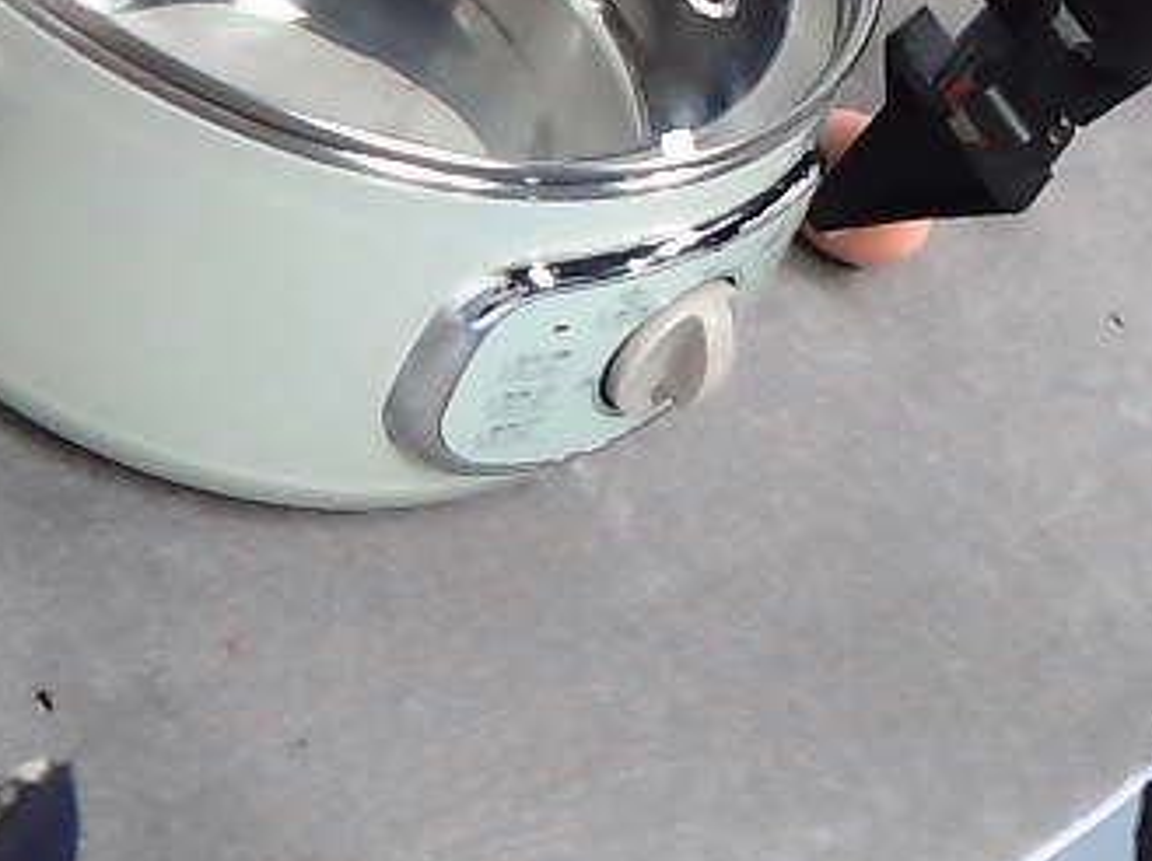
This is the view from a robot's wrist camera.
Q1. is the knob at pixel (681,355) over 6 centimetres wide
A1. no

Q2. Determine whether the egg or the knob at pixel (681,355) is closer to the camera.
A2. the knob

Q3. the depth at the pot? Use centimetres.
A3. 47.9 centimetres

